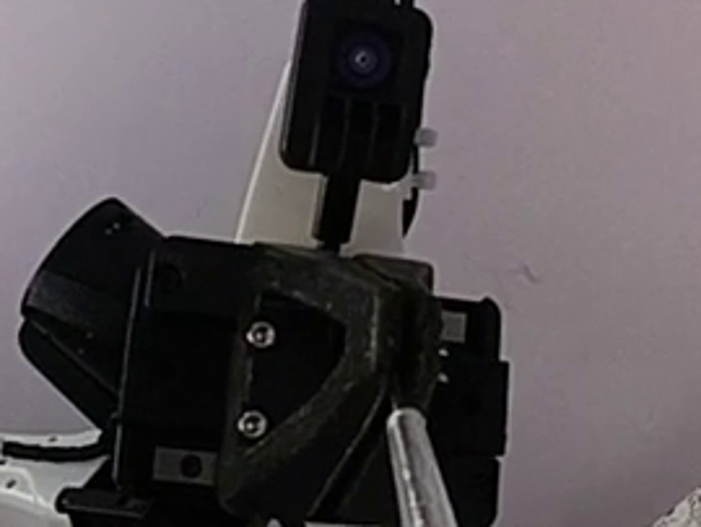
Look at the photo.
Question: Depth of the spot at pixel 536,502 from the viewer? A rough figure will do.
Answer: 67 centimetres.

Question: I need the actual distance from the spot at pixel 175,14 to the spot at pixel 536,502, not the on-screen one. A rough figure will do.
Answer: 46 centimetres.

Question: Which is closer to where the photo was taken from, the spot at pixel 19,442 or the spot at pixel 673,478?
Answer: The spot at pixel 19,442.

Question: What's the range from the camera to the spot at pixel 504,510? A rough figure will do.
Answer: 67 centimetres.

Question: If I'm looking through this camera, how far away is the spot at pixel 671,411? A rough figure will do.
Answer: 67 centimetres.

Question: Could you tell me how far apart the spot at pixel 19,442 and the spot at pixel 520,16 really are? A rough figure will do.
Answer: 45 centimetres.

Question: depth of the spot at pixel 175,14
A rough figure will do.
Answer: 61 centimetres.

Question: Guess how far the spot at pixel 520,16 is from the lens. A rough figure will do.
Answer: 63 centimetres.

